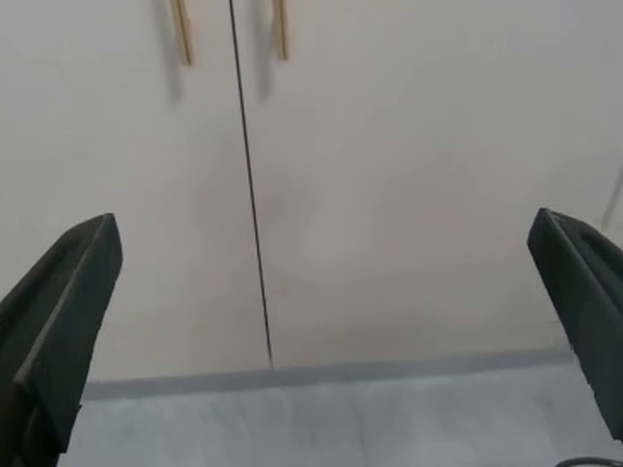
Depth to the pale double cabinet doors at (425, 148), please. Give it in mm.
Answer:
about 573 mm
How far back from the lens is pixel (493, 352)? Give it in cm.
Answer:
about 82.3 cm
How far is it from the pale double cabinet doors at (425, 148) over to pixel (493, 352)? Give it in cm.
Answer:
about 39.7 cm
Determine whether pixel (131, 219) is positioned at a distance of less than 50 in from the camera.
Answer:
yes
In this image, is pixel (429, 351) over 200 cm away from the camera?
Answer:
no
